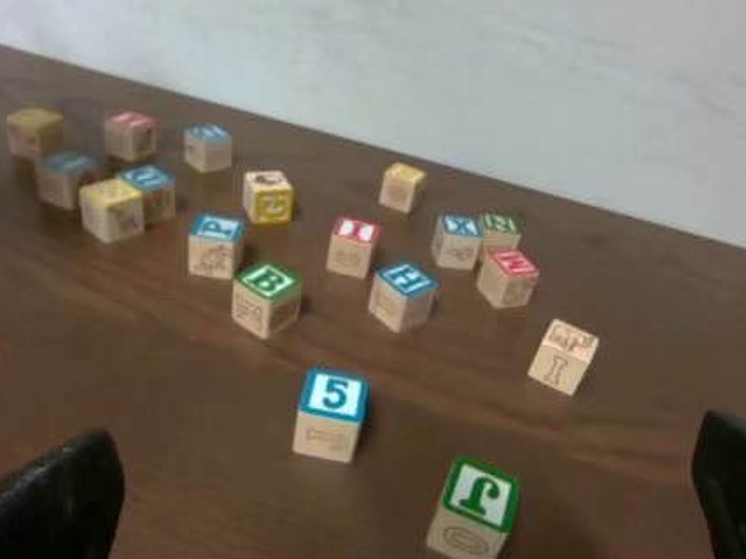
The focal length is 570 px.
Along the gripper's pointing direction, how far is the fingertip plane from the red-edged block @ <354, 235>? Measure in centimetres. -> 29.9 cm
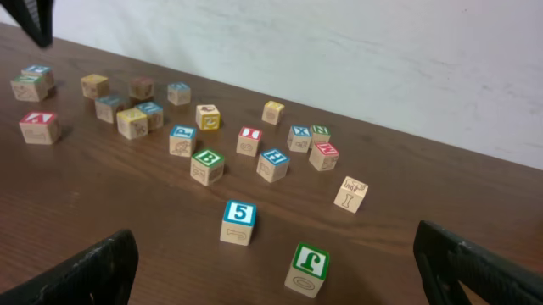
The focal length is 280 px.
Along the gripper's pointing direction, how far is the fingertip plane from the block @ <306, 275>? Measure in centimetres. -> 9.8 cm
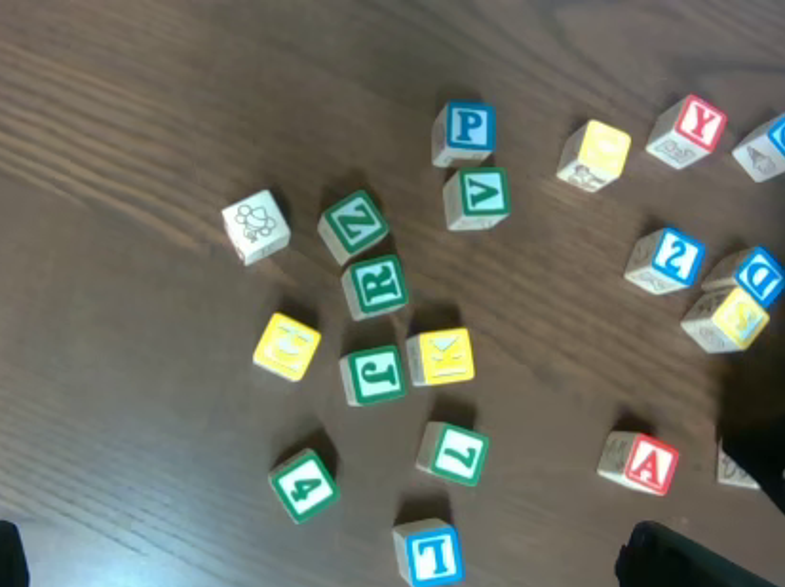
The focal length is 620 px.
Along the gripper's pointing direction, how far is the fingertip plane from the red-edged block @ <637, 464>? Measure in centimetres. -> 22.8 cm
